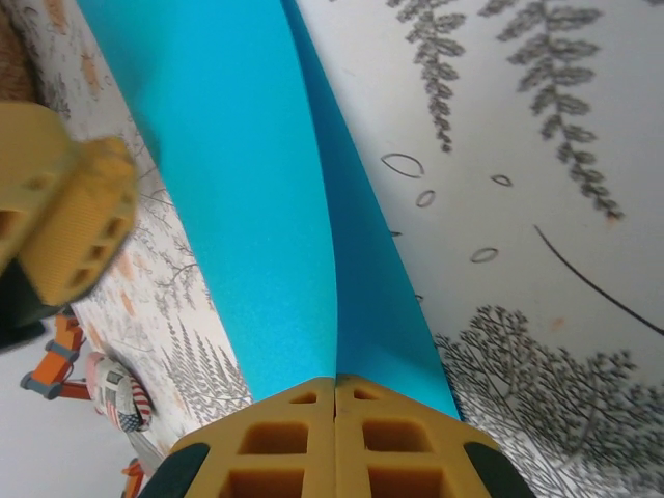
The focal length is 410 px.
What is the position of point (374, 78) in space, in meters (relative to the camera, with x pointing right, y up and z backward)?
(0.008, 0.033, -0.079)

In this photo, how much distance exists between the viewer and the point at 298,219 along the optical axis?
0.356ft

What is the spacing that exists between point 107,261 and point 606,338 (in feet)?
0.548

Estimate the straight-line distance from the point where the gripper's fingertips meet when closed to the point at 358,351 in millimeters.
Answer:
13

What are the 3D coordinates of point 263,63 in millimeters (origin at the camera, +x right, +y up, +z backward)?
(-16, 43, -95)

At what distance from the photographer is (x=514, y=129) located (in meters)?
0.064

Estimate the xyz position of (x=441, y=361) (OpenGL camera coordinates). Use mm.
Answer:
(25, -26, -94)

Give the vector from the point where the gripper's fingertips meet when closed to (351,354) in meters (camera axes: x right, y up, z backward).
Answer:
(0.004, 0.007, -0.010)

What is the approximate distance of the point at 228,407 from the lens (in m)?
0.221

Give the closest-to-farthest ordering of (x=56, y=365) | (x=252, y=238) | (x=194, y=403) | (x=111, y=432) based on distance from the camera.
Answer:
(x=252, y=238) → (x=194, y=403) → (x=56, y=365) → (x=111, y=432)

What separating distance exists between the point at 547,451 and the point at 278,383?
0.321ft

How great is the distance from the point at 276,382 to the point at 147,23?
13.0 centimetres

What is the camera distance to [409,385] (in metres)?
0.099

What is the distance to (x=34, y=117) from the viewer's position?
0.106 m

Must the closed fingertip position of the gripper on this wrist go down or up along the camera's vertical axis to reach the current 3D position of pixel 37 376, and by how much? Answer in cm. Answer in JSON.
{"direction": "down", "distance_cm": 15.1}

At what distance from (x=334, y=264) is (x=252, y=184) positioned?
0.035 m

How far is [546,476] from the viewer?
3.34 inches

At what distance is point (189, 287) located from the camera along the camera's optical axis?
195mm

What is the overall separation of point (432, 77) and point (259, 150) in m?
0.053

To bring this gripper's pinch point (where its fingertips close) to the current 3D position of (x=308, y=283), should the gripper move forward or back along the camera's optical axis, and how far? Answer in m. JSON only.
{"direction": "forward", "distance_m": 0.023}

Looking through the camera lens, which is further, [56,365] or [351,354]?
[56,365]

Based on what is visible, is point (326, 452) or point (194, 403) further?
point (194, 403)

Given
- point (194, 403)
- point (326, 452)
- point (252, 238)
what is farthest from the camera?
point (194, 403)

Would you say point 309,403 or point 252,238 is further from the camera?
point 252,238

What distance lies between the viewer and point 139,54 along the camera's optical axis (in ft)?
0.451

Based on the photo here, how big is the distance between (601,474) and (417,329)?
0.140 ft

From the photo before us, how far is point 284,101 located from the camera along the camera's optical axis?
9.5cm
